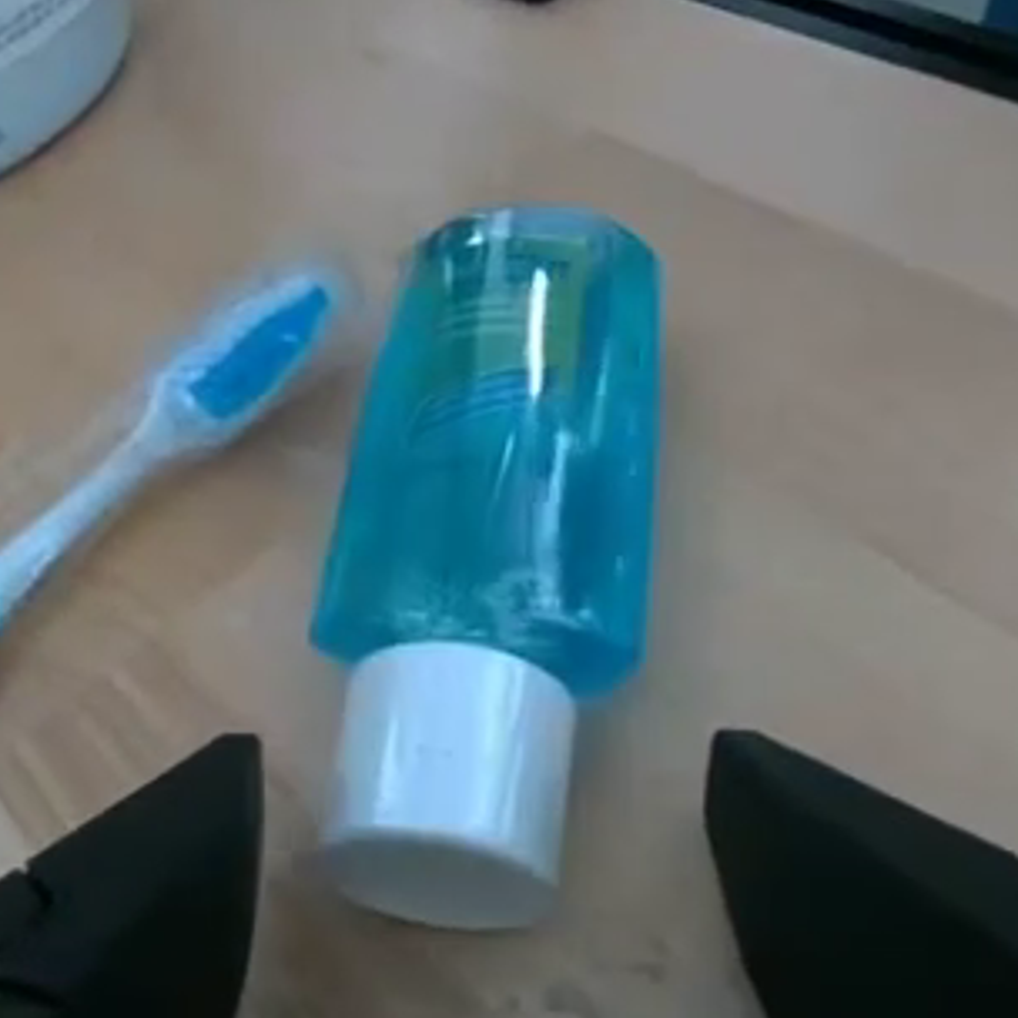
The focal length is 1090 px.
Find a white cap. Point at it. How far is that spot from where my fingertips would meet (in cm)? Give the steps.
Where the fingertips would meet: at (480, 769), depth ≈ 11.0 cm
White cap: at (443, 838), depth ≈ 8.9 cm
Ahead = object depth − fingertip depth = 8.9 − 11.0 = -2.1 cm
Right of the fingertips ≈ -0.5 cm
Down from the fingertips ≈ 0.2 cm
Total distance = √(ahead² + right² + down²) = √((-2.1)² + (-0.5)² + 0.2²) = 2.2 cm
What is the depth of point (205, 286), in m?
0.170
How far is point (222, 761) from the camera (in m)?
0.097
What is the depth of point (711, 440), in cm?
13.6
